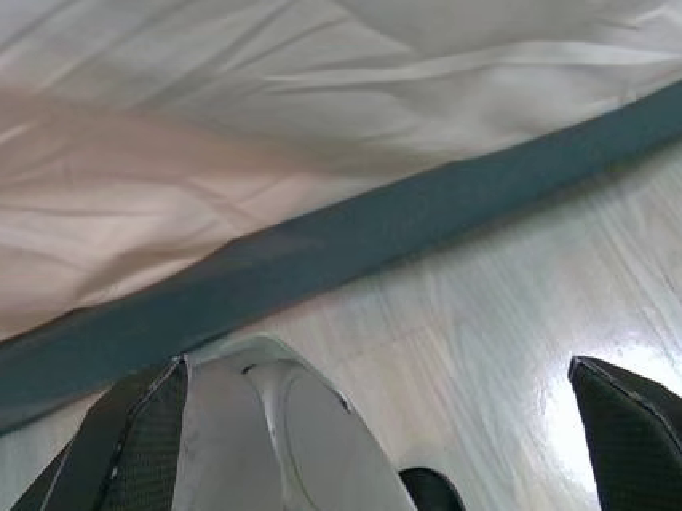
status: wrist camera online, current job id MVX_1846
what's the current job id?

MVX_1846

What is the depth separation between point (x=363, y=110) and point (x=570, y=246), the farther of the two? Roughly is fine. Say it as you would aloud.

Twenty-nine centimetres.

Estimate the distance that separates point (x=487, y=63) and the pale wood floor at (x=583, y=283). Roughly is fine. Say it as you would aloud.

Thirty-two centimetres.

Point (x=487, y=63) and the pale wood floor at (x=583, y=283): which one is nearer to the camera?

Point (x=487, y=63).

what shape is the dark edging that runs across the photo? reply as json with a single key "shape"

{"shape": "long strip"}

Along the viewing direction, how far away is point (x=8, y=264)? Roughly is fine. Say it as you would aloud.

Twenty-nine centimetres.

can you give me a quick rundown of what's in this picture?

a piece of pale beige and pinkish fabric with a dark blue-grey border fills the upper left, lying over a light, shiny surface. two black gripper fingers poke in from the bottom corners, and there's a smooth pale grey piece near the bottom with a small black rounded thing beside it.

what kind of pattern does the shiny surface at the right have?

streaky wood grain

